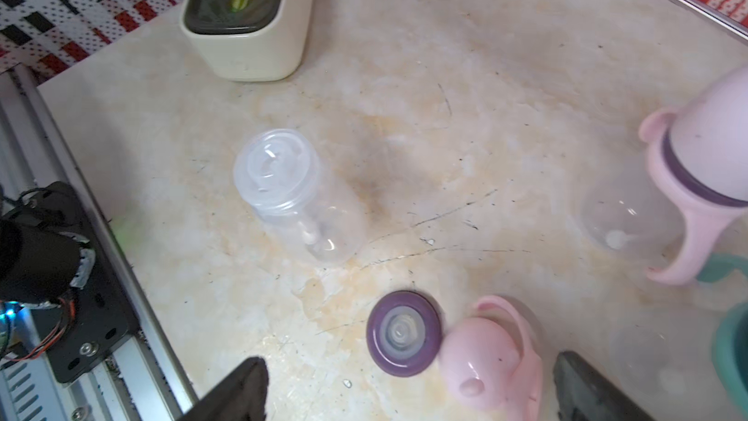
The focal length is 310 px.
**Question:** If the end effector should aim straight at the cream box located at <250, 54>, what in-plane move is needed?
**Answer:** 18.2 cm left, 7.5 cm up

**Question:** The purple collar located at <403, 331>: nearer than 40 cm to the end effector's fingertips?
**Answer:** yes

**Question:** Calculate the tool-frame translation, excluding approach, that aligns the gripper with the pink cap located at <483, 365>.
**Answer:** 5.6 cm right, 11.5 cm down

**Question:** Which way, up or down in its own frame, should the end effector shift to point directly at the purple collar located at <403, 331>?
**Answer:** down

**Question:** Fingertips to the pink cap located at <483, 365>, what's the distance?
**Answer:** 16.0 cm

